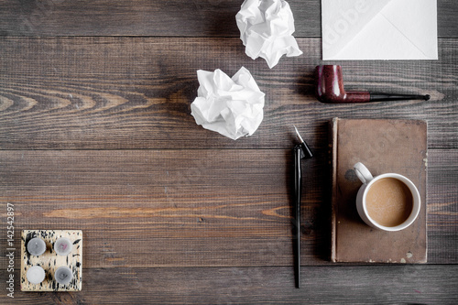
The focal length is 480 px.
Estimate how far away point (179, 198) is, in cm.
64.3
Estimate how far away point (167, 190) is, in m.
0.643
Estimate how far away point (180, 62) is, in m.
0.644
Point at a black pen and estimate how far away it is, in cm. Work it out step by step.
Location: (298, 190)
Opposite edges: (296, 128), (296, 286)
Size in pixels = 286 - 128 = 158 px
True size ≈ 20.7 cm
Depth = focal length * true size / size in pixels = 480 * 20.7 / 158 = 62.9 cm
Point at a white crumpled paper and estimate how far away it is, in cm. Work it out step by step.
Location: (228, 103)
Opposite edges: (199, 87), (261, 120)
Size in pixels = sqrt((261 - 199)^2 + (120 - 87)^2) = 70 px
True size ≈ 9.0 cm
Depth = focal length * true size / size in pixels = 480 * 9.0 / 70 = 61.7 cm
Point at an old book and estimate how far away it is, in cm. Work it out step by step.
Location: (378, 160)
Opposite edges: (375, 261), (378, 120)
Size in pixels = sqrt((378 - 375)^2 + (261 - 120)^2) = 141 px
True size ≈ 18.5 cm
Depth = focal length * true size / size in pixels = 480 * 18.5 / 141 = 63.0 cm
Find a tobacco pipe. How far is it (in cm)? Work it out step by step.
Location: (342, 96)
Opposite edges: (317, 82), (427, 100)
Size in pixels = sqrt((427 - 317)^2 + (100 - 82)^2) = 111 px
True size ≈ 14.5 cm
Depth = focal length * true size / size in pixels = 480 * 14.5 / 111 = 62.7 cm
